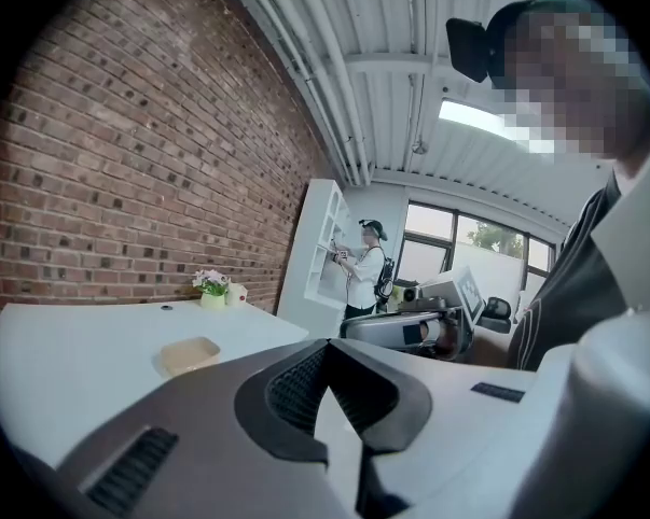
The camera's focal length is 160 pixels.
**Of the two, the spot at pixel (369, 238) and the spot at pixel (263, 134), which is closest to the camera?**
the spot at pixel (263, 134)

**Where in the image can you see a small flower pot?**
(211, 286)

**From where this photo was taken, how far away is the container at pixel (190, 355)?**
37 cm

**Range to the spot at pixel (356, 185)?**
261 cm

